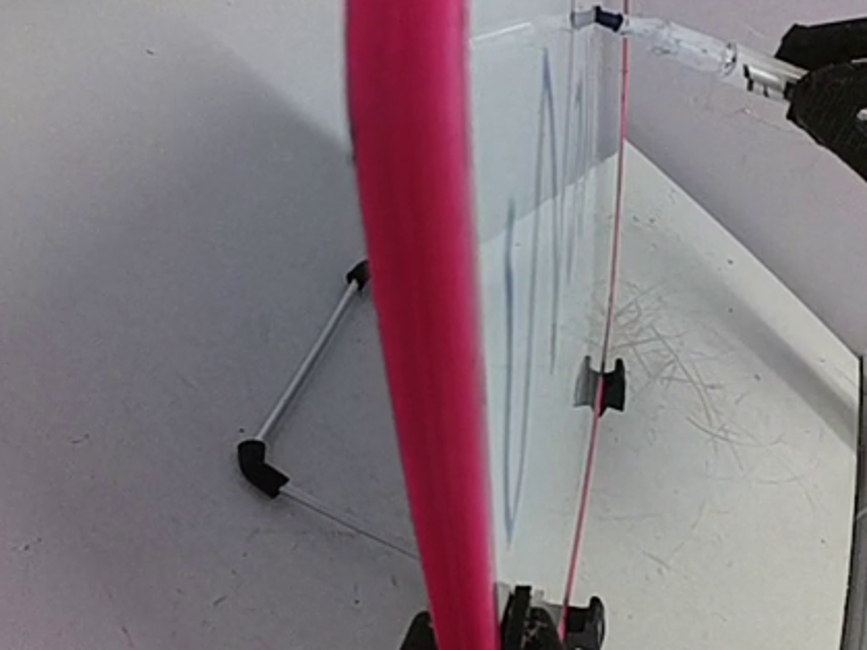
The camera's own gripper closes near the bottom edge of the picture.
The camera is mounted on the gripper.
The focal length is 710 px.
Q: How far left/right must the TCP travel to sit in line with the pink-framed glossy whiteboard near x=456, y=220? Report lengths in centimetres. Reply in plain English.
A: Around 0.2 cm to the left.
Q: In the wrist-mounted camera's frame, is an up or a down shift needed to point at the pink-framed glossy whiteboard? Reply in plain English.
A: Camera frame says up.
